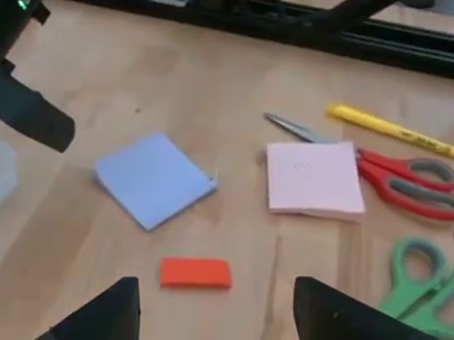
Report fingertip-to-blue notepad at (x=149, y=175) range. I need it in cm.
~25.2 cm
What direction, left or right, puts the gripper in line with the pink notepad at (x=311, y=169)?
right
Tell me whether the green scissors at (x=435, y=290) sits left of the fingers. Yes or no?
no
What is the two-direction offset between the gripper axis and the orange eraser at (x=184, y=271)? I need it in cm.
left 0.8 cm and down 7.6 cm
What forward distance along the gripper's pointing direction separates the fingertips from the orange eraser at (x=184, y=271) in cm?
~16.9 cm
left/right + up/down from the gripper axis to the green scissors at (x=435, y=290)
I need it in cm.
right 17.1 cm and down 9.0 cm
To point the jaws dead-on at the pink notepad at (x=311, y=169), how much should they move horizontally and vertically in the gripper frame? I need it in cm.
right 10.1 cm and down 2.3 cm
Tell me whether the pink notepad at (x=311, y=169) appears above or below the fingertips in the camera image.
above
